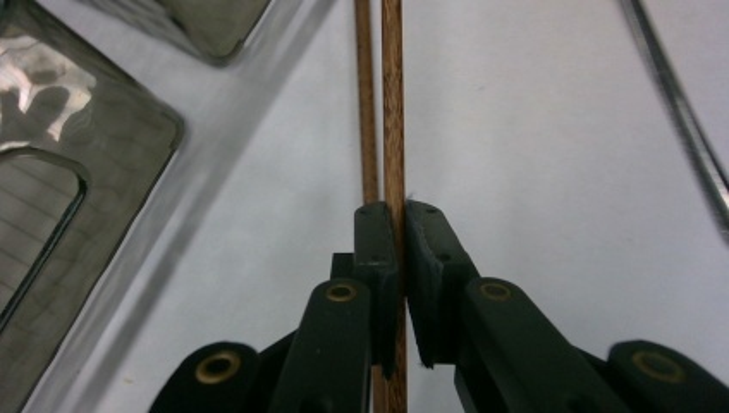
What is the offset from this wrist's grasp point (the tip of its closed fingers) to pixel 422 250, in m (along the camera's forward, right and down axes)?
(-0.032, 0.003, 0.002)

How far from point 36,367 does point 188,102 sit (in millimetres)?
114

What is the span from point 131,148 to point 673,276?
0.645 feet

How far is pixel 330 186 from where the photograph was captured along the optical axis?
0.481 feet

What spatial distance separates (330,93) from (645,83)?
0.405 feet

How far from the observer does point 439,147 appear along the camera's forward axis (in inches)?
5.75

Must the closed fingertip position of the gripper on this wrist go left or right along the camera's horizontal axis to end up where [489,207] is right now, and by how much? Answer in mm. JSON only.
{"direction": "right", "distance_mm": 37}

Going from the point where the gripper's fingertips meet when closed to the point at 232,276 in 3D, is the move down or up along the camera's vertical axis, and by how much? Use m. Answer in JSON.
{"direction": "down", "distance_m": 0.019}

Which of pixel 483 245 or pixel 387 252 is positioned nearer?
pixel 387 252

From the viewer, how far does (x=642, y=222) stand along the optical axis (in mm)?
136

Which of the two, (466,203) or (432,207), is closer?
(432,207)

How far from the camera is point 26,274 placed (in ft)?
0.370

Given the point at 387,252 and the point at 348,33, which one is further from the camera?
the point at 348,33

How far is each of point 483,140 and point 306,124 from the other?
71 millimetres

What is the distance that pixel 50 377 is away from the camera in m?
0.141

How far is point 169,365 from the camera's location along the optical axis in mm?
139

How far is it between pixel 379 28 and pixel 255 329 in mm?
131

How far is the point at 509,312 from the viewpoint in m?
0.063

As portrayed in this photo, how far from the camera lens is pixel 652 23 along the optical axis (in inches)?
5.82

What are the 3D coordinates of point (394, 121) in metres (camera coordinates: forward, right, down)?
(0.095, 0.008, -0.022)

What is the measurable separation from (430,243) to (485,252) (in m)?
0.066

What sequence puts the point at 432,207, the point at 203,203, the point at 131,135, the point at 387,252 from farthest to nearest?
the point at 203,203
the point at 131,135
the point at 432,207
the point at 387,252

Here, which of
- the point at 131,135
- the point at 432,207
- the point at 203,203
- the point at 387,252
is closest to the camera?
the point at 387,252

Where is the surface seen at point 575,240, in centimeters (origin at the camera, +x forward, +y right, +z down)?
(13.6, 7.7, 1.2)

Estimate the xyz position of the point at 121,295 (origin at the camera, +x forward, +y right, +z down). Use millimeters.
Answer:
(145, -95, 35)

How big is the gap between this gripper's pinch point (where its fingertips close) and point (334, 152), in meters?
0.051

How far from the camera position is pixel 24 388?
0.133 m
